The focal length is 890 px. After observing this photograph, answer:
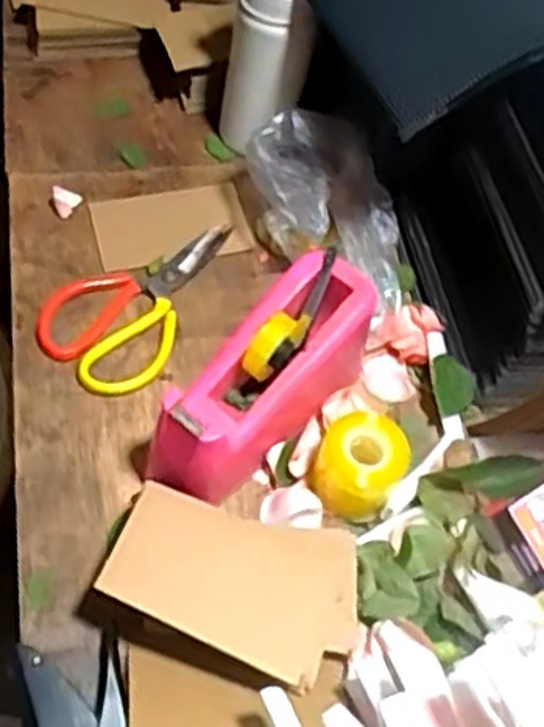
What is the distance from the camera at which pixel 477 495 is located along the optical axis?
0.70 m

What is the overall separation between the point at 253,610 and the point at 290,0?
470mm

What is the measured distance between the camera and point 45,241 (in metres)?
0.76

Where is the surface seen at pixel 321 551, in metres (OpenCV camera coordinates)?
(0.032, 0.128, 0.631)

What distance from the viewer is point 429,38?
713 millimetres

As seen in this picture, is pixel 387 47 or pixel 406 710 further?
pixel 387 47

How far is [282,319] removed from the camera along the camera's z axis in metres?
0.65

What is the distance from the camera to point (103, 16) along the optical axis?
0.89 meters

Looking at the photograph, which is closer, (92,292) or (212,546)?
(212,546)

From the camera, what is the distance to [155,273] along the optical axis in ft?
2.50

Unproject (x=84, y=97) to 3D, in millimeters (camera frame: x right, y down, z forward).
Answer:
(-183, -261, 840)

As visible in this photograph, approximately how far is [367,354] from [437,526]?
0.15 meters

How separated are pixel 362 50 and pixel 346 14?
0.103ft

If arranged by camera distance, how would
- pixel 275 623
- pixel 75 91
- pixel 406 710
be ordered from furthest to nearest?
pixel 75 91, pixel 275 623, pixel 406 710

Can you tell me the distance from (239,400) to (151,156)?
283 mm

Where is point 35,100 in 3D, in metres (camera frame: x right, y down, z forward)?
(-0.236, -0.263, 0.851)

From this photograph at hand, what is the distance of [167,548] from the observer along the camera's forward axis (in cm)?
58.5

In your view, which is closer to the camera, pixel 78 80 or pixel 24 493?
pixel 24 493

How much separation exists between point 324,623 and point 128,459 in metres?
0.19

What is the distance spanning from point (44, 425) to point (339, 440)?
0.23 meters

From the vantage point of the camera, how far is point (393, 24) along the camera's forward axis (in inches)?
28.17

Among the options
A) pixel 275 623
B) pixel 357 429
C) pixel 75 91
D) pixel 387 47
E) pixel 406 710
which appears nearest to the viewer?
pixel 406 710

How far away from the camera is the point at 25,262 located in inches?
29.27
